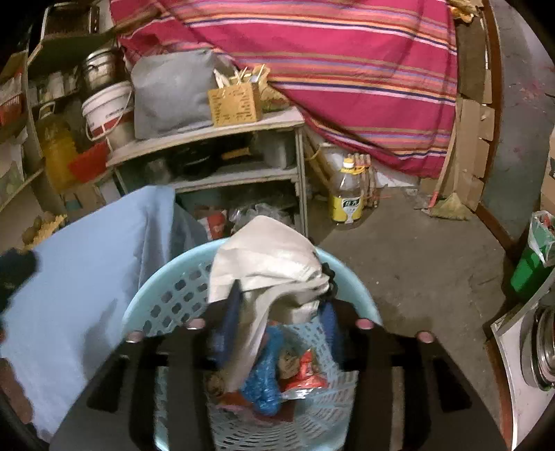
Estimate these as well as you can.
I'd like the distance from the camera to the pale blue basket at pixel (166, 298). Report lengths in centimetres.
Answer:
I'd say 22.1 cm.
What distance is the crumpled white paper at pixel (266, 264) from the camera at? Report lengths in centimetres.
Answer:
11.2 cm, roughly.
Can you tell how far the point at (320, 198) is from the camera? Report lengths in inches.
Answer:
About 45.1 in from the camera.
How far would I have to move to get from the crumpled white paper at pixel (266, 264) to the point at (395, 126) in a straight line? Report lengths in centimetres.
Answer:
Roughly 113.0 cm.
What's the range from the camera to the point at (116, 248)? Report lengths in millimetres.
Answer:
I'd estimate 293 mm.
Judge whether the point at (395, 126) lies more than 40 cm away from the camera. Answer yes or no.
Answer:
Yes
